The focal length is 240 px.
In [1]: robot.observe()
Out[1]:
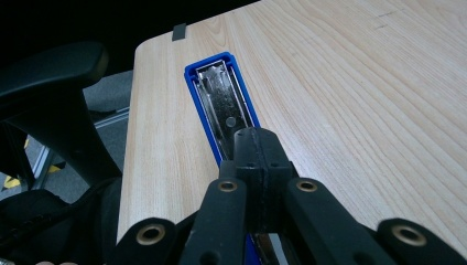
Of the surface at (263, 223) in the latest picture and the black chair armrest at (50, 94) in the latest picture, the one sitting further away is the black chair armrest at (50, 94) in the latest picture.
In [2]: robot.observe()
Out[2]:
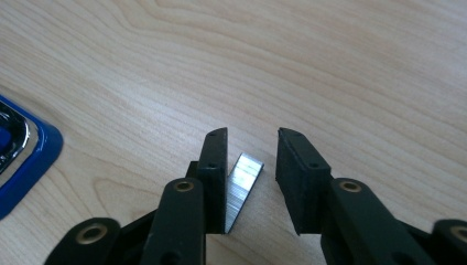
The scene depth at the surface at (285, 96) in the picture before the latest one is 22.9 centimeters.
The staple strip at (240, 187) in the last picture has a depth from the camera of 11.1 centimeters.
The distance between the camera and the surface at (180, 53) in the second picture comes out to 15.3 centimeters.
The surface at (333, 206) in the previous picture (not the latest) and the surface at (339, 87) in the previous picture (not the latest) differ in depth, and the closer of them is the surface at (333, 206) in the previous picture (not the latest).
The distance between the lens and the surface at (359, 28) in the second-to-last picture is 27.1 centimeters.
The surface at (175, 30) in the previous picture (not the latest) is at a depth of 37.8 centimeters.
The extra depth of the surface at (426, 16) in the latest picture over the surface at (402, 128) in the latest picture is 2.9 centimeters.
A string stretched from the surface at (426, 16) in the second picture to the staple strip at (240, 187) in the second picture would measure 16.4 centimeters.
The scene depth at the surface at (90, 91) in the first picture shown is 162.6 centimeters.
